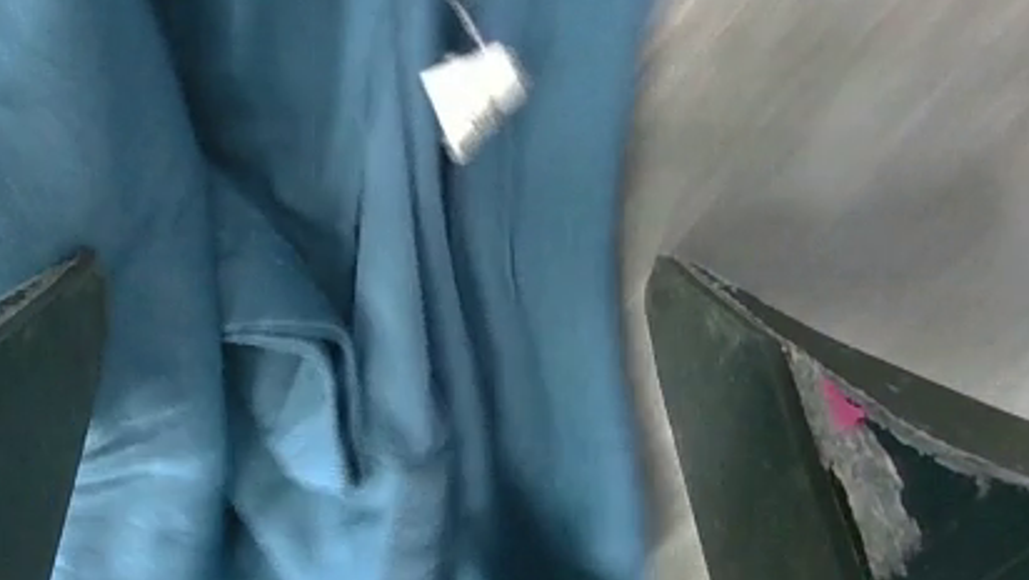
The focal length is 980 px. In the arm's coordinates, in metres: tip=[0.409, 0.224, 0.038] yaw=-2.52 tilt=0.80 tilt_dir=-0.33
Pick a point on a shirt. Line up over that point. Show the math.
Shirt: pixel (270, 196)
Spot straight below the gripper: (395, 273)
Error right in the image ~ -0.024 m
Error up in the image ~ 0.010 m
Image right, in the arm's axes = (cos(yaw), sin(yaw)) = (cos(-2.52), sin(-2.52)) = (-0.813, -0.582)
Image up, in the arm's axes = (-sin(yaw), cos(yaw)) = (0.582, -0.813)
Move = error right * image right + error up * image up = -0.024 * (-0.813, -0.582) + 0.010 * (0.582, -0.813) = (0.025, 0.006) m
Goal = tip + move = (0.409, 0.224) + (0.025, 0.006) = (0.434, 0.230) m
Length of the move = sqrt(0.025**2 + 0.006**2) = 0.026 m
Already lined up (within 0.02 m)? 0.026 >= 0.02, so no
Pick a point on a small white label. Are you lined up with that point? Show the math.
Small white label: pixel (473, 93)
Spot straight below the gripper: (395, 273)
Error right in the image ~ 0.009 m
Error up in the image ~ 0.028 m
Image right, in the arm's axes = (cos(yaw), sin(yaw)) = (cos(-2.52), sin(-2.52)) = (-0.813, -0.582)
Image up, in the arm's axes = (-sin(yaw), cos(yaw)) = (0.582, -0.813)
Move = error right * image right + error up * image up = 0.009 * (-0.813, -0.582) + 0.028 * (0.582, -0.813) = (0.009, -0.028) m
Goal = tip + move = (0.409, 0.224) + (0.009, -0.028) = (0.418, 0.196) m
Length of the move = sqrt(0.009**2 + (-0.028)**2) = 0.029 m
Lined up (within 0.02 m)? 0.029 >= 0.02, so no
